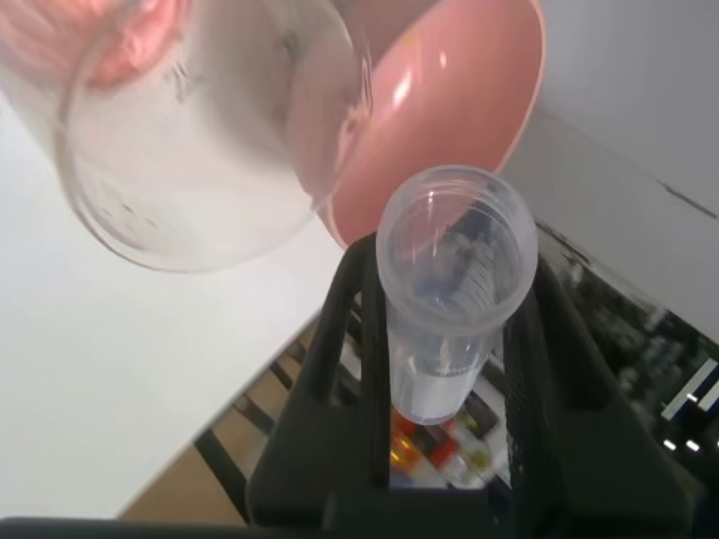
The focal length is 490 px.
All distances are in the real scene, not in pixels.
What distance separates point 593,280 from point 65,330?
2552 millimetres

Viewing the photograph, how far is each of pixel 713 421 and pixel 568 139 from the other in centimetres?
279.5

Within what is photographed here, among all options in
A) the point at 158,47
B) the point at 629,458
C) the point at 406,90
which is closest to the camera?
the point at 629,458

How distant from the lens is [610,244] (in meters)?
0.58

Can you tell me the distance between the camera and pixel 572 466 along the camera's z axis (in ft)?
0.21

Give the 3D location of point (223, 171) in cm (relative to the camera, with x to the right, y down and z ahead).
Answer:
(-6.9, -5.1, 25.9)

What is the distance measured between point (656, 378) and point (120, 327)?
2.64 m

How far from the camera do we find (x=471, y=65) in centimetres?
27.5

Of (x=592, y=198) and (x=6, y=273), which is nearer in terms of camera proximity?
(x=6, y=273)

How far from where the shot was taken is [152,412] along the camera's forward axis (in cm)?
35.6

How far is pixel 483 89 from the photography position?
283mm

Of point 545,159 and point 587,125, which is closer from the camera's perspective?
point 587,125

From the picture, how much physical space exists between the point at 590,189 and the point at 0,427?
51.3cm

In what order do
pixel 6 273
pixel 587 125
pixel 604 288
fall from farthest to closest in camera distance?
pixel 604 288 → pixel 587 125 → pixel 6 273

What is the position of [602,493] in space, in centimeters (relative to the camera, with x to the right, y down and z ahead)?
(3.2, 3.0, 6.1)

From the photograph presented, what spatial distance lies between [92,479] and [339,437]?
14.38 inches

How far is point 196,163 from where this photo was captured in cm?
24.6

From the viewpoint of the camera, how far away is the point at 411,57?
273 millimetres

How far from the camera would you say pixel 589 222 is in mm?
568

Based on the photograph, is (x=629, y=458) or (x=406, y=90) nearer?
(x=629, y=458)

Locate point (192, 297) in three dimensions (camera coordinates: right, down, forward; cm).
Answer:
(-10.1, 1.7, 30.6)

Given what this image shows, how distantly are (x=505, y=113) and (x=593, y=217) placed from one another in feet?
1.06

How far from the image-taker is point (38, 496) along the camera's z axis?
1.087ft
